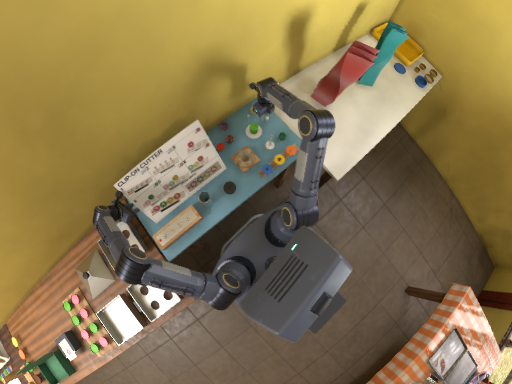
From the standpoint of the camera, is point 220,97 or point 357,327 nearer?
point 220,97

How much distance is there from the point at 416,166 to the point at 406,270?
98.7 centimetres

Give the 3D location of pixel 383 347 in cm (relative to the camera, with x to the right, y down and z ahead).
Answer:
(112.1, 136.7, 167.2)

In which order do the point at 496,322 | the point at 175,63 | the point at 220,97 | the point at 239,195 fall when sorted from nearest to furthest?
the point at 175,63 < the point at 220,97 < the point at 239,195 < the point at 496,322

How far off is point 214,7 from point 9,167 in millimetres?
751

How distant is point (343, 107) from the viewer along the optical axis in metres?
1.26

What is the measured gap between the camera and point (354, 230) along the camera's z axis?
189.5cm

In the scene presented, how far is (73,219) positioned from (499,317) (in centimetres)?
331.1

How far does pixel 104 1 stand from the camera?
0.34 m

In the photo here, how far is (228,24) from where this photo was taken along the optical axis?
66.9 cm

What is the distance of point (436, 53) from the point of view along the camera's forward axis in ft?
4.22

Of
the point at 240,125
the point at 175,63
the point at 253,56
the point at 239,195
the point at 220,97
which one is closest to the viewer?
the point at 175,63

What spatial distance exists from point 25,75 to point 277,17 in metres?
0.84

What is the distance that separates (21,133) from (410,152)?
2684mm

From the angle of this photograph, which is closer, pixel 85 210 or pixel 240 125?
pixel 85 210

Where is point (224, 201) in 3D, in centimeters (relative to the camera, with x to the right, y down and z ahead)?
(-14.3, 4.3, 111.5)

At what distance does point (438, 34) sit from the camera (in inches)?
45.67

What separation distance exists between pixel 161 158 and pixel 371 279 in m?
1.81

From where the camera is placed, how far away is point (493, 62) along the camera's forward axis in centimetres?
91.7

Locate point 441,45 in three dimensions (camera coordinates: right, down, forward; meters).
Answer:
(1.337, -1.056, 1.203)

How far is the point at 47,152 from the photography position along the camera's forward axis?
0.54 m

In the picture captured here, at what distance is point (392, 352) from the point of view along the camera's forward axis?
1657 millimetres

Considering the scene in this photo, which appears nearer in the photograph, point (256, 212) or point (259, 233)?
point (259, 233)
